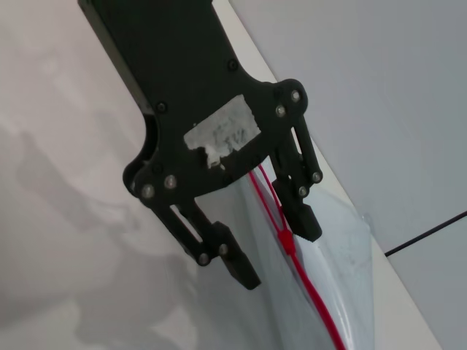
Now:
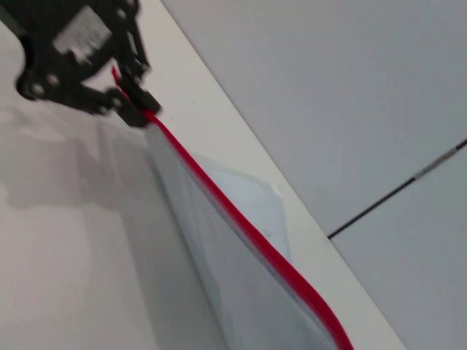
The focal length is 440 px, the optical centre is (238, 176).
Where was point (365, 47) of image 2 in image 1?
[448, 59]
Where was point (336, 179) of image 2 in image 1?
[400, 195]
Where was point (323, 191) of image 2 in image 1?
[384, 206]
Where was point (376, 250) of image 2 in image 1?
[437, 273]
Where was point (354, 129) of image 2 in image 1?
[427, 144]
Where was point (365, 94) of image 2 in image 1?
[443, 108]
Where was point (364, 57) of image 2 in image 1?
[446, 69]
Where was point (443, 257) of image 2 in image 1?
out of view
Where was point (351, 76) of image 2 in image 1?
[429, 88]
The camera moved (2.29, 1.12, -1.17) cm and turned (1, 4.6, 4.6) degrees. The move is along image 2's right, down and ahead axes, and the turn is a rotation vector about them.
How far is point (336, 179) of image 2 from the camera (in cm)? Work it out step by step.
In image 1: (400, 195)
Lens distortion: small
Corrected for the turn = (400, 195) rotated by (-1, -4.6, -4.6) degrees = (362, 191)
Parallax in x = 362 − 336 = 26 px
Pixels from centre = 362 − 238 = 124 px
Depth = (focal length × move right − pixels from centre × move ahead) ÷ parallax = (440 × 2.29 − 124 × (-1.17)) ÷ 26 = (1007.6 − (-145.08)) ÷ 26 = 1152.68 ÷ 26 = 44.3 cm
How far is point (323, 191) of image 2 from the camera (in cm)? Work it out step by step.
In image 1: (384, 206)
Lens distortion: small
Corrected for the turn = (384, 206) rotated by (-1, -4.6, -4.6) degrees = (348, 203)
Parallax in x = 348 − 323 = 25 px
Pixels from centre = 348 − 238 = 110 px
Depth = (focal length × move right − pixels from centre × move ahead) ÷ parallax = (440 × 2.29 − 110 × (-1.17)) ÷ 25 = (1007.6 − (-128.7)) ÷ 25 = 1136.3 ÷ 25 = 45.5 cm
